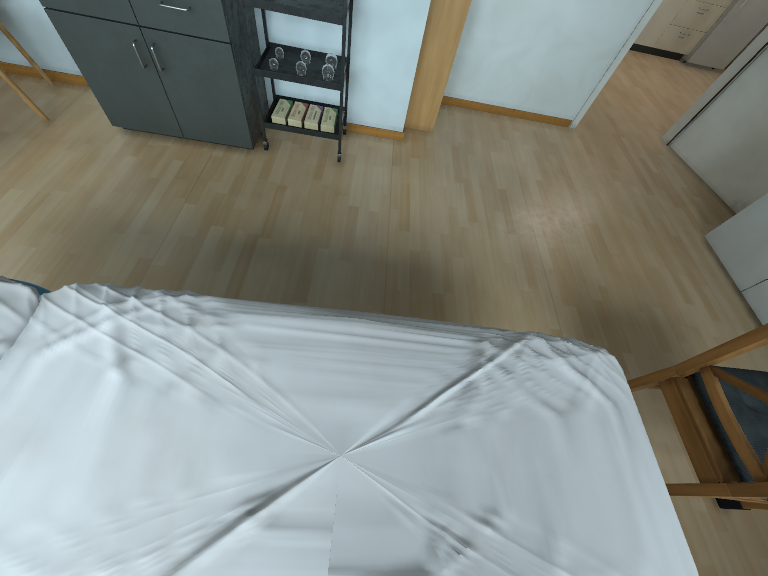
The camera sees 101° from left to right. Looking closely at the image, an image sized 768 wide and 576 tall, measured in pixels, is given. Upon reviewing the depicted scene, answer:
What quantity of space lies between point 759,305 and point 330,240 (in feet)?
8.639

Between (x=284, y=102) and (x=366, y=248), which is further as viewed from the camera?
(x=284, y=102)

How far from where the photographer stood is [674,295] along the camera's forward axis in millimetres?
1974

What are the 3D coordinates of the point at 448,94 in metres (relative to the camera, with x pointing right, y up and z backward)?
(0.553, 1.659, -2.734)

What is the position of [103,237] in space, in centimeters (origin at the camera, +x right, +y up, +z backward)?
(-139.4, 25.1, -158.4)

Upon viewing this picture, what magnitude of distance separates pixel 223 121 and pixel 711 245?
3.363 meters

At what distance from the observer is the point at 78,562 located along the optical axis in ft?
1.685

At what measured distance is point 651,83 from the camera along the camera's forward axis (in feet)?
12.459

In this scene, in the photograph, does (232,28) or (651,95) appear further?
(651,95)

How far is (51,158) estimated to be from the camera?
5.909 ft

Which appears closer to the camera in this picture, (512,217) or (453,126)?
(512,217)

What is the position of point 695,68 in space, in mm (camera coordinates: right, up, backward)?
(4236, 2985, -4335)

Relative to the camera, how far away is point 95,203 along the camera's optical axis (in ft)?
5.527

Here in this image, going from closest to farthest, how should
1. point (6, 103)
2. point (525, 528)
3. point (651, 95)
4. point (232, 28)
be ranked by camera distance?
point (525, 528) < point (232, 28) < point (6, 103) < point (651, 95)

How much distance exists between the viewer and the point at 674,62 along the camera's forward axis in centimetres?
433.5

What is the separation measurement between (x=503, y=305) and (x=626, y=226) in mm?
1312

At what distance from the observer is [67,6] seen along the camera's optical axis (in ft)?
4.804

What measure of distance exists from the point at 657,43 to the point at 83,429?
6516 millimetres

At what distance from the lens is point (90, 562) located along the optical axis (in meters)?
0.516

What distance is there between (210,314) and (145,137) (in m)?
1.927

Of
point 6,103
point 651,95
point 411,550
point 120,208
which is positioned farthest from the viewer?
point 651,95

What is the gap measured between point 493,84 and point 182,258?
8.791ft

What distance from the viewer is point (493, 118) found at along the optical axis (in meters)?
2.791
